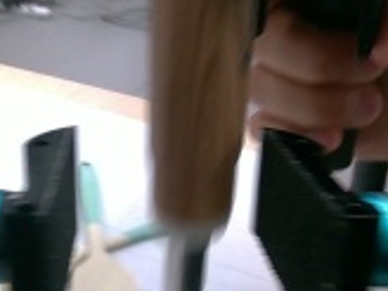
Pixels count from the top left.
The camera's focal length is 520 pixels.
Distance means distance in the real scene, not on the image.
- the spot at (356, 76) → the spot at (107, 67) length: 2.49 m
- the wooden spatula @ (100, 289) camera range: 0.32 m
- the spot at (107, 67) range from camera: 2.59 m
